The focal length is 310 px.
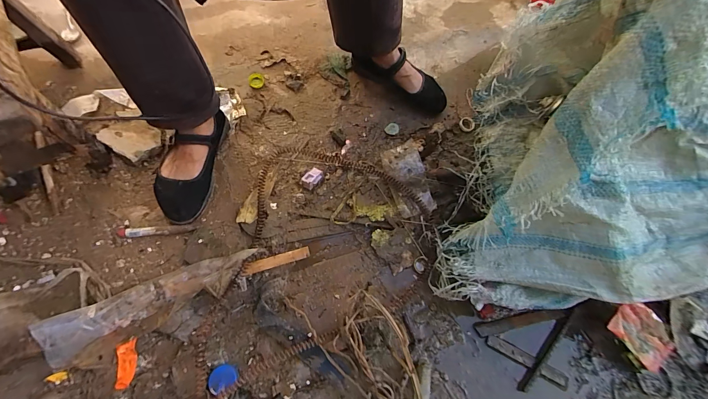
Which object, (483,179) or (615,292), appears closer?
(615,292)

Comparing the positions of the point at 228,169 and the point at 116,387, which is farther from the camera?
the point at 228,169

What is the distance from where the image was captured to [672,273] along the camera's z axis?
1.570 feet

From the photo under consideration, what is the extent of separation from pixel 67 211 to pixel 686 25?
0.859 meters

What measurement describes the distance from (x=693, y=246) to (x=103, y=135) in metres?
1.033

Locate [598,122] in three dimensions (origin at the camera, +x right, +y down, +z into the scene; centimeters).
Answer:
(26.9, -8.5, 33.9)

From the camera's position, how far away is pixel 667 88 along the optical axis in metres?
0.324

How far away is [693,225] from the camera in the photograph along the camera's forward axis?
1.638 feet

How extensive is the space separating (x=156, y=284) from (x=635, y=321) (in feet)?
2.546

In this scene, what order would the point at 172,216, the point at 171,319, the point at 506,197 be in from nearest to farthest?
the point at 506,197, the point at 171,319, the point at 172,216

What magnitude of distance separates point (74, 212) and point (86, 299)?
6.40 inches

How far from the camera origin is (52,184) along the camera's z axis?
54.9 cm

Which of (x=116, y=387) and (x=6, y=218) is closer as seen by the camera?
(x=116, y=387)

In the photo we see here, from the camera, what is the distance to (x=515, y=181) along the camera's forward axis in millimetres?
411

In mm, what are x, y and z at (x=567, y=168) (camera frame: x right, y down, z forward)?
(257, -37, 370)

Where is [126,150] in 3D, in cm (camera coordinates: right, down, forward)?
(-42.3, -9.2, 57.0)

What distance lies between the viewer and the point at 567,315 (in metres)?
0.540

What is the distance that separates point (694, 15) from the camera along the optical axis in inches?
11.00

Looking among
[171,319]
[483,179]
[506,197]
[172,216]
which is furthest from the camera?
[483,179]

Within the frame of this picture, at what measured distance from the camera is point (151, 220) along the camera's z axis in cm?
53.9

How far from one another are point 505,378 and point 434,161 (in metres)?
0.411

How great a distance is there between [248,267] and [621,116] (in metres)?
0.537

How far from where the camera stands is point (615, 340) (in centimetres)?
51.9
